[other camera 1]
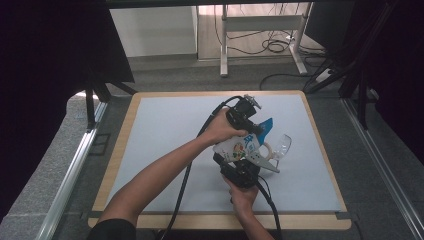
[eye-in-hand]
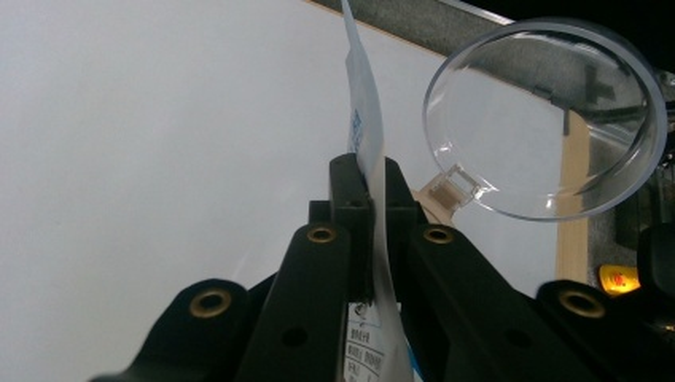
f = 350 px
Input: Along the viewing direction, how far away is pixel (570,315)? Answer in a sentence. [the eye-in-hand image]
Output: The scene depth at pixel (570,315) is 6.1 centimetres.
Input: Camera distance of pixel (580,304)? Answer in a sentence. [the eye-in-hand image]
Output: The camera sees pixel (580,304) at a depth of 6.5 centimetres.
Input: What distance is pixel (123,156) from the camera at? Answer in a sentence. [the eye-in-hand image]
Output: The scene depth at pixel (123,156) is 24.5 centimetres.
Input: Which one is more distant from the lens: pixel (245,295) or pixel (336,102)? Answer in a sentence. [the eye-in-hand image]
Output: When pixel (245,295) and pixel (336,102) are compared by camera distance, the farther is pixel (336,102).
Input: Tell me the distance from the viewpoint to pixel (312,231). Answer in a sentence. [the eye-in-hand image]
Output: The distance between the lens and pixel (312,231) is 8.2 centimetres.
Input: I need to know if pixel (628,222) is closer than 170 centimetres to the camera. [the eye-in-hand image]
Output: Yes.
